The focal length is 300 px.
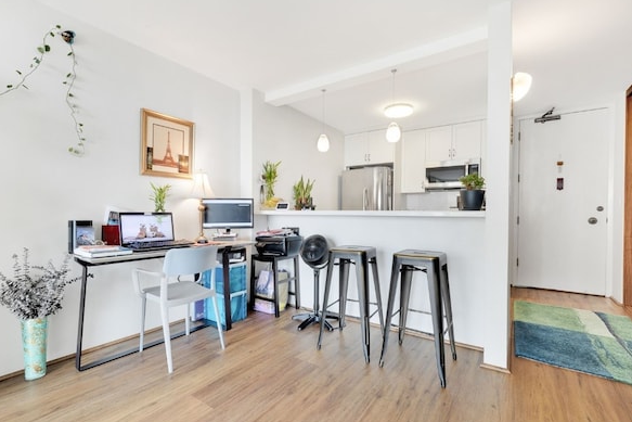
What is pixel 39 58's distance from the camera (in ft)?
6.78

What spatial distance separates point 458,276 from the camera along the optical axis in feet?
7.83

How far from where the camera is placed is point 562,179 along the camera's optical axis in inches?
156

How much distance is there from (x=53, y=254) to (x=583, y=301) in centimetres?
535

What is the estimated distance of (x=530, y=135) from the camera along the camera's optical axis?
4175 mm

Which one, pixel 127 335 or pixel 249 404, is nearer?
pixel 249 404

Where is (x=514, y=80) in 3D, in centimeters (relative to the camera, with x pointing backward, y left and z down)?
(-237, -157, -103)

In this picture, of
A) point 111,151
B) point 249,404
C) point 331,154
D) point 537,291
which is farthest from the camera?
point 331,154

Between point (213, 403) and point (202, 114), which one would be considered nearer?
point (213, 403)

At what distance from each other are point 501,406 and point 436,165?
3.58 meters

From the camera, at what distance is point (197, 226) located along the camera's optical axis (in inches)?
122

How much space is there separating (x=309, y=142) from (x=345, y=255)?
260 cm

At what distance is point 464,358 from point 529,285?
109 inches

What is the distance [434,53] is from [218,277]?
2.75m

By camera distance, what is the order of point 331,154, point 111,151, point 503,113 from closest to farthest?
point 503,113 < point 111,151 < point 331,154

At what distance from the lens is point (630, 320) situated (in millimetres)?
2863

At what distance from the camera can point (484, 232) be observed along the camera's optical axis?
2.28 metres

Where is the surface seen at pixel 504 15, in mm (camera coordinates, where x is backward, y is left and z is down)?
(-1993, -1249, -1292)

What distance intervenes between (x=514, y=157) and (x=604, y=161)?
37.6 inches

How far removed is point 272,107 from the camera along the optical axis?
3790 mm

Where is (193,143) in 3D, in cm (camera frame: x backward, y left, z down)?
(-303, 124, -68)

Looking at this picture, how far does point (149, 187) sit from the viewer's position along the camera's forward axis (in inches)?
105
